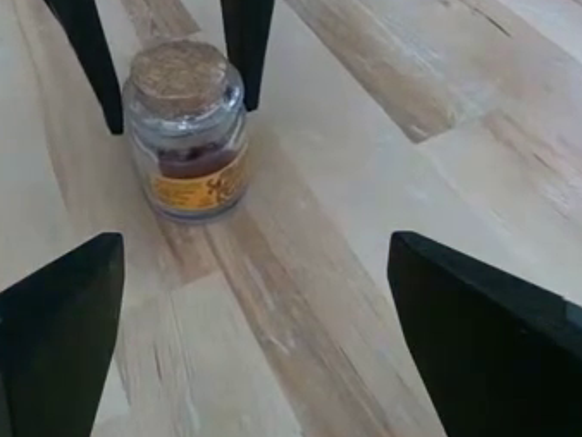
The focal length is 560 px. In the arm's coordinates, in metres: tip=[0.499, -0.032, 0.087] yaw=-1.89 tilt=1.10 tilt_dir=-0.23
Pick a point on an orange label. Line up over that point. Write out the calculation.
Orange label: at (204, 193)
Where the gripper would land: (291, 402)
Offset right in the picture ≈ -0.023 m
Offset up in the picture ≈ 0.063 m
Picture right, in the arm's axes = (cos(yaw), sin(yaw)) = (cos(-1.89), sin(-1.89)) = (-0.314, -0.949)
Picture up, in the arm's axes = (-sin(yaw), cos(yaw)) = (0.949, -0.314)
Move = offset right · picture right + offset up · picture up = -0.023 · (-0.314, -0.949) + 0.063 · (0.949, -0.314) = (0.067, 0.002) m
Target = tip + move = (0.499, -0.032) + (0.067, 0.002) = (0.566, -0.030) m
Length of the move = √(0.067² + 0.002²) = 0.067 m
Already lined up (within 0.02 m)? 0.067 ≥ 0.02, so no
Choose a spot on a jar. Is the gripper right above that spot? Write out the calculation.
Jar: at (185, 88)
Where the gripper would land: (291, 402)
Offset right in the picture ≈ -0.022 m
Offset up in the picture ≈ 0.072 m
Picture right, in the arm's axes = (cos(yaw), sin(yaw)) = (cos(-1.89), sin(-1.89)) = (-0.314, -0.949)
Picture up, in the arm's axes = (-sin(yaw), cos(yaw)) = (0.949, -0.314)
Move = offset right · picture right + offset up · picture up = -0.022 · (-0.314, -0.949) + 0.072 · (0.949, -0.314) = (0.075, -0.002) m
Target = tip + move = (0.499, -0.032) + (0.075, -0.002) = (0.574, -0.034) m
Length of the move = √(0.075² + (-0.002)²) = 0.075 m
Lined up (within 0.02 m)? 0.075 ≥ 0.02, so no
